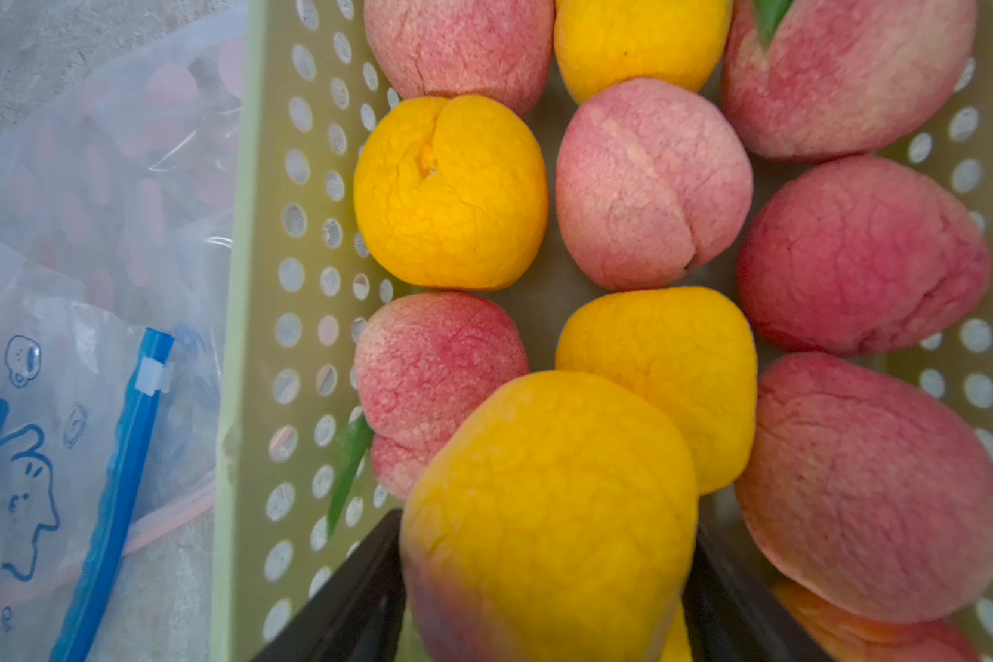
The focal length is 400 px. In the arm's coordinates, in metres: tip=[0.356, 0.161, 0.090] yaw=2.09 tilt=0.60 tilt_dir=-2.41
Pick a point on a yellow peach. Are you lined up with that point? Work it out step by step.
Yellow peach: pixel (545, 516)
Spot straight below the gripper: (549, 533)
Gap right in the image: about 0.003 m
Gap up in the image: about 0.013 m
Image right, in the arm's axes = (cos(yaw), sin(yaw)) = (cos(2.09), sin(2.09)) = (-0.496, 0.868)
Image up, in the arm's axes = (-sin(yaw), cos(yaw)) = (-0.868, -0.496)
Move = gap right * image right + gap up * image up = 0.003 * (-0.496, 0.868) + 0.013 * (-0.868, -0.496) = (-0.013, -0.004) m
New position = tip + move = (0.356, 0.161) + (-0.013, -0.004) = (0.343, 0.157) m
Distance to move = sqrt((-0.013)^2 + (-0.004)^2) = 0.014 m
Lined up (within 0.02 m)? 0.014 < 0.02, so yes
